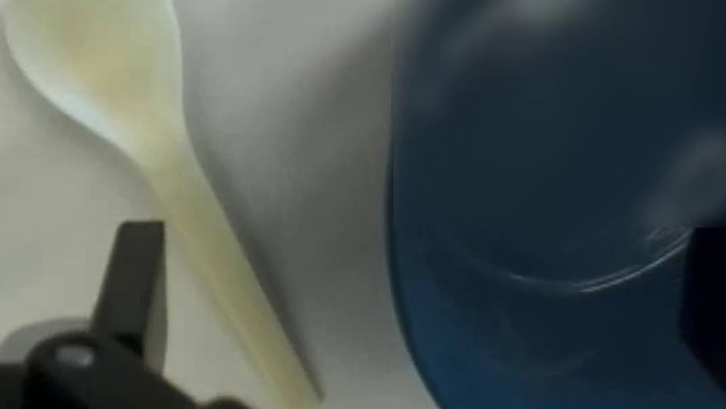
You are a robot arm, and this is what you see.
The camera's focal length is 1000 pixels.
Tell me the distance from the camera to the spot at pixel <629, 82>.
[A] 22 inches
[B] 11 inches
Answer:
[B] 11 inches
Is the distance from the camera to the spot at pixel <526, 273> smaller than the distance from the camera to the spot at pixel <153, 23>?
[A] No
[B] Yes
Answer:
[A] No
distance camera the spot at pixel <382, 192>
[A] 11 inches
[B] 17 inches
Answer:
[A] 11 inches
Give me the depth of the spot at pixel <432, 246>.
[A] 20 inches
[B] 11 inches
Answer:
[B] 11 inches
What's the camera's distance to the spot at pixel <508, 11>?
[A] 5 inches
[B] 37 inches
[C] 20 inches
[D] 10 inches
Answer:
[D] 10 inches
From the camera, how far is the spot at pixel <480, 325>?
[A] 5 inches
[B] 11 inches
Answer:
[B] 11 inches
